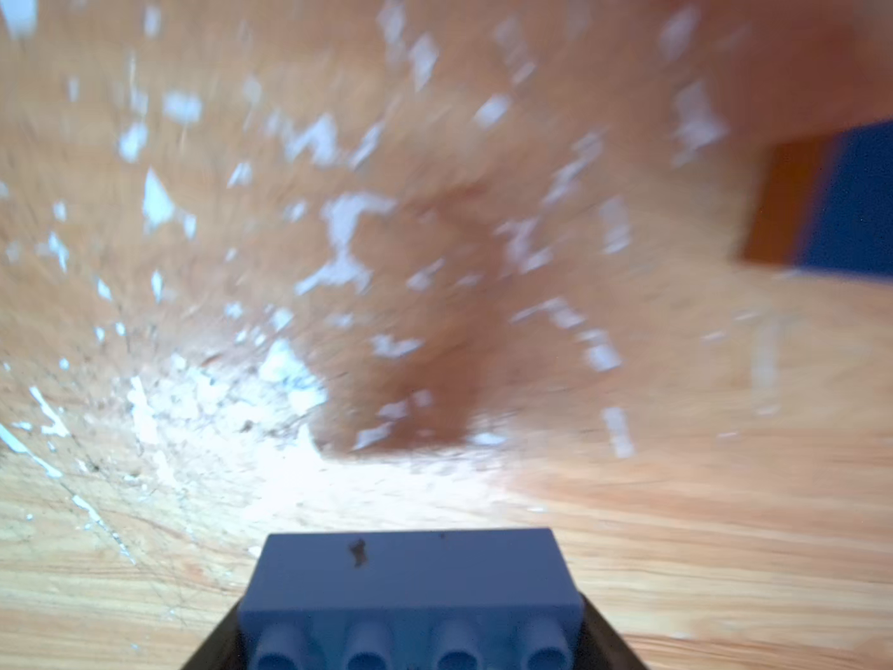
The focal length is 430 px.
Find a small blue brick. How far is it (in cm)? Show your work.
Position in the image: (402, 629)
Edges: (245, 641), (577, 635)
Span in pixels = √((577 − 245)² + (641 − 635)²) = 332 px
Real span ≈ 6.0 cm
Depth = focal length × real span ÷ span in pixels = 430 × 6.0 ÷ 332 = 7.8 cm
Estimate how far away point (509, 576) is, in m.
0.083
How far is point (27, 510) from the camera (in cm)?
14.2
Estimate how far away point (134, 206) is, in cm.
11.8
